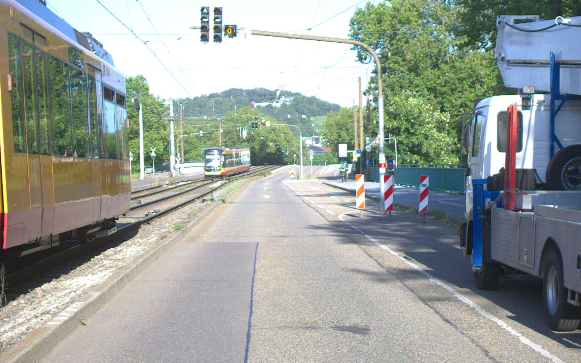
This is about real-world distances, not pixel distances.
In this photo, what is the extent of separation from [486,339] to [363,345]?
1.22m

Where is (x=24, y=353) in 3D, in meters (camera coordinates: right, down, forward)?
(-1.96, 1.26, 8.71)

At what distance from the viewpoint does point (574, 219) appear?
35.0 feet

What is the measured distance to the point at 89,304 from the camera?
459 inches

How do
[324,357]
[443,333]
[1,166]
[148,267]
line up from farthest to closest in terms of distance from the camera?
1. [148,267]
2. [1,166]
3. [443,333]
4. [324,357]

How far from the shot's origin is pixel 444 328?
11.1 m

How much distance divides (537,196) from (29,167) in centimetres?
573

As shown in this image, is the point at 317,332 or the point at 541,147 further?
the point at 541,147

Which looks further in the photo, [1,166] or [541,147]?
[541,147]

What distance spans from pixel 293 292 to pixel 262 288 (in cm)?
66

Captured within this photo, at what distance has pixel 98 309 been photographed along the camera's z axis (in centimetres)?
1183

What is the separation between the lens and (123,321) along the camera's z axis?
452 inches

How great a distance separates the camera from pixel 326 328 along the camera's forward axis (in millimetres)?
11124

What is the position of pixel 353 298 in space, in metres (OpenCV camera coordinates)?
(0.72, 1.33, 13.60)

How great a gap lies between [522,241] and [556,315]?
1.69 m

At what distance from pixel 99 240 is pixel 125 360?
41.3 feet

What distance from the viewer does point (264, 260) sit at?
18804 millimetres

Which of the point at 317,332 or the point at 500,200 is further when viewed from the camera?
the point at 500,200

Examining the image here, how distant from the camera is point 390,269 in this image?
17323 mm

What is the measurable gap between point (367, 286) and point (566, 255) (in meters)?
4.46

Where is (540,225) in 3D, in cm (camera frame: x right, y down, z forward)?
(251, 44, 1187)

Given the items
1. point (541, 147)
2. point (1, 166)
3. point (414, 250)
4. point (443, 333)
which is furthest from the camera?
point (414, 250)

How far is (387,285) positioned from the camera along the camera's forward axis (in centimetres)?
1505
